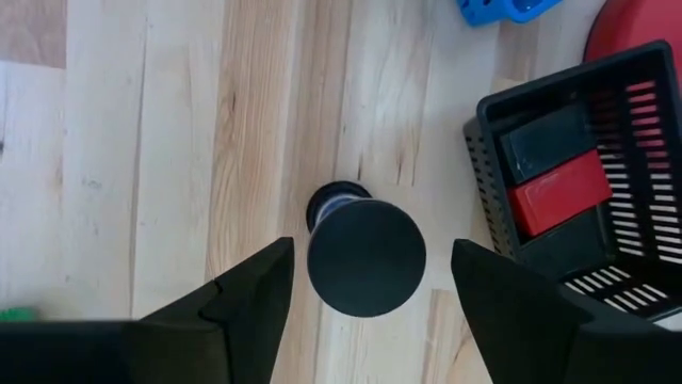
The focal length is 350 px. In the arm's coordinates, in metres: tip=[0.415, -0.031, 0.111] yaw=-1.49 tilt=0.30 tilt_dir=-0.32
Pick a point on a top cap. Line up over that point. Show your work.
Top cap: at (367, 259)
Spot straight below the gripper: (362, 238)
Offset right in the image ≈ 0.002 m
Offset up in the image ≈ -0.009 m
Image right, in the arm's axes = (cos(yaw), sin(yaw)) = (cos(-1.49), sin(-1.49)) = (0.081, -0.997)
Image up, in the arm's axes = (-sin(yaw), cos(yaw)) = (0.997, 0.081)
Move = offset right × image right + offset up × image up = 0.002 × (0.081, -0.997) + (-0.009) × (0.997, 0.081) = (-0.009, -0.003) m
Goal = tip + move = (0.415, -0.031) + (-0.009, -0.003) = (0.406, -0.034) m
Length of the move = √((-0.009)² + (-0.003)²) = 0.009 m
Lined up already (within 0.02 m)? 0.009 < 0.02, so yes
